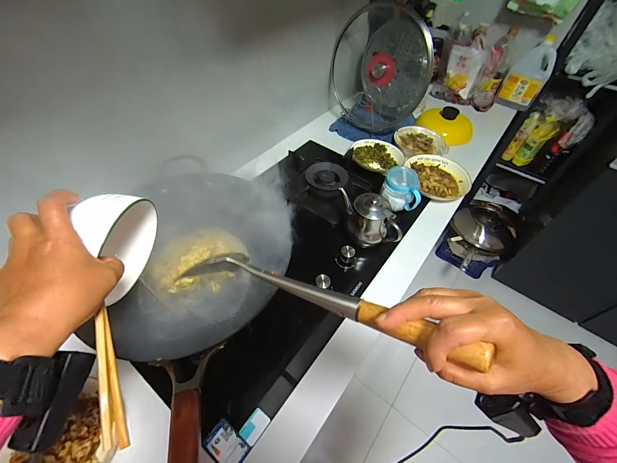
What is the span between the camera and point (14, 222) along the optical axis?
255 mm

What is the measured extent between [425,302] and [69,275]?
29.5 centimetres

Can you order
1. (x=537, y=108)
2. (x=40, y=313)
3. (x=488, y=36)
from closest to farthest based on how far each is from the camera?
(x=40, y=313)
(x=488, y=36)
(x=537, y=108)

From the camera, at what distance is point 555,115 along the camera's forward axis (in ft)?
4.154

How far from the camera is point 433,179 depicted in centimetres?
82.7

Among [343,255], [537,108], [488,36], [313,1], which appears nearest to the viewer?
[343,255]

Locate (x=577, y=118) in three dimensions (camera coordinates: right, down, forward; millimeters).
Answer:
(1173, -490, 1236)

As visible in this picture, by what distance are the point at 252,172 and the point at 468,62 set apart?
0.977 m

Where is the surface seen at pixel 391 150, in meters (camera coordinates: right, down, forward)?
(0.272, -0.265, 0.933)

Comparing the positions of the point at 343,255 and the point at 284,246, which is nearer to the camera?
the point at 284,246

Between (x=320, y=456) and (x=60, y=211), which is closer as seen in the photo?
(x=60, y=211)

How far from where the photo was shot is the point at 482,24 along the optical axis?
1144 mm

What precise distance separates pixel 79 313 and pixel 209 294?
0.295 m

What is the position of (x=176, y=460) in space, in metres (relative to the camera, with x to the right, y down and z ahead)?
(-0.130, 0.227, 0.280)

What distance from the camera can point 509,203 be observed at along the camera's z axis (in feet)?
5.330

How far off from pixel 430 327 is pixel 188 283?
44.2 centimetres

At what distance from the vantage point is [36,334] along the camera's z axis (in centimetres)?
20.1

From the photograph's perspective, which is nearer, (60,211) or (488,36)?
(60,211)

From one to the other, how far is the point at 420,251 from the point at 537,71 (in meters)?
1.034

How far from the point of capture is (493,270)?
1.572 m

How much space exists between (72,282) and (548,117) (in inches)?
68.81

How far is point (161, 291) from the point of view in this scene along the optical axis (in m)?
0.519

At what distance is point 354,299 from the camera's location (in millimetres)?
281
